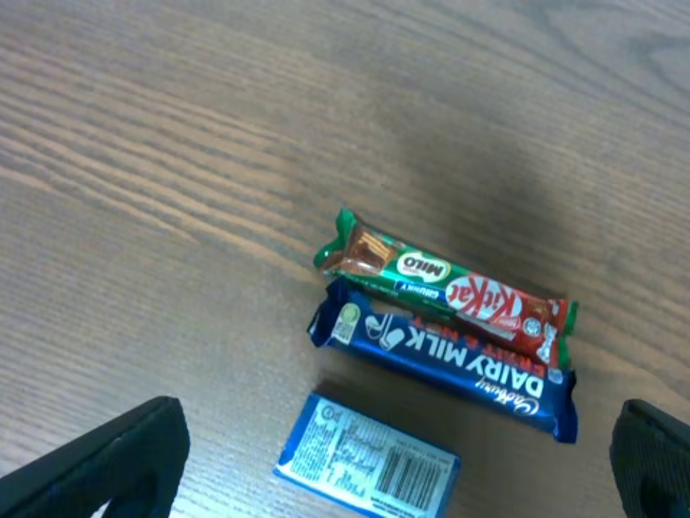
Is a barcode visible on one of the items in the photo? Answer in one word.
Yes
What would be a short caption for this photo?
Wrapped snacks on a wooden surface
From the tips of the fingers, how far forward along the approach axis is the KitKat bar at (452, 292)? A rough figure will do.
about 14 cm
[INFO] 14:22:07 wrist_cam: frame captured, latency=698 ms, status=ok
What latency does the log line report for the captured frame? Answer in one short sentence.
The reported latency is 698 ms.
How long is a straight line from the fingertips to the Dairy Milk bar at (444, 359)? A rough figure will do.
about 14 cm
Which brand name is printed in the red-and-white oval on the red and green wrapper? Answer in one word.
KitKat
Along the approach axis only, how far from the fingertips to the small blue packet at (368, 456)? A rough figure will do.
about 8 cm
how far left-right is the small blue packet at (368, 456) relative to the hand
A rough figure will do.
left by 1 cm
